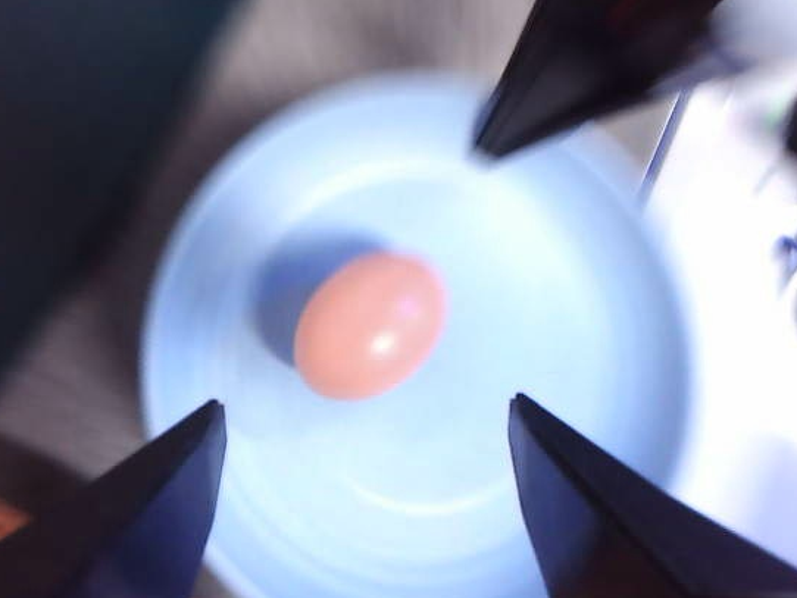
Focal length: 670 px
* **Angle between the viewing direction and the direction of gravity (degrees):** 16
